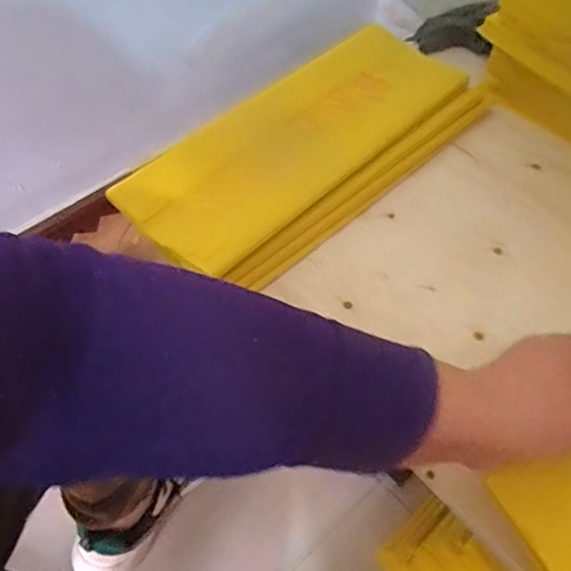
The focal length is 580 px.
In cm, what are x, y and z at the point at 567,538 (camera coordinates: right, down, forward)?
(15.4, 13.8, 31.6)

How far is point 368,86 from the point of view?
22.69 inches

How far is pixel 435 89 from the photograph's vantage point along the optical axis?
59.7 centimetres

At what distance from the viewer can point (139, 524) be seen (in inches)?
26.53

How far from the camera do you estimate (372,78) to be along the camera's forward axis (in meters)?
0.581

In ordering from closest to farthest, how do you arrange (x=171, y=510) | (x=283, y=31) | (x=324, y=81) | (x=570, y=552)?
1. (x=570, y=552)
2. (x=324, y=81)
3. (x=171, y=510)
4. (x=283, y=31)

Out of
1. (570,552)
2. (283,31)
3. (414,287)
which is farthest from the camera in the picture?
(283,31)

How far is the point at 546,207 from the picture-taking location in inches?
21.47

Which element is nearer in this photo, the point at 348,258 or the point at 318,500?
the point at 348,258

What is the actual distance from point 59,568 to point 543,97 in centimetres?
76.4

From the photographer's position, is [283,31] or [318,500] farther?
[283,31]

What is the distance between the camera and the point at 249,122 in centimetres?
54.4

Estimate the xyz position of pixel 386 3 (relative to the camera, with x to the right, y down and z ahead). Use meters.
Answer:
(0.199, -0.555, 1.136)

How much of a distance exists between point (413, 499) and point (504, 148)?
0.484 metres

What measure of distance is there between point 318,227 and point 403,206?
9.2cm

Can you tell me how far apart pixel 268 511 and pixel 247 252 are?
0.438 m

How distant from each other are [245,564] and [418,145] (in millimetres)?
549

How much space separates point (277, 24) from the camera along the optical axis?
3.268 ft

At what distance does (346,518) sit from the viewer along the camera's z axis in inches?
30.27

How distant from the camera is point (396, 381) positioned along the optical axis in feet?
0.947

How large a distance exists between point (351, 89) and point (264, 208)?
17.4 cm

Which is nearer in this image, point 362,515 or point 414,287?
point 414,287

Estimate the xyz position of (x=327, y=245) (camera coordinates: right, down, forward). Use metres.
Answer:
(0.036, -0.035, 0.500)
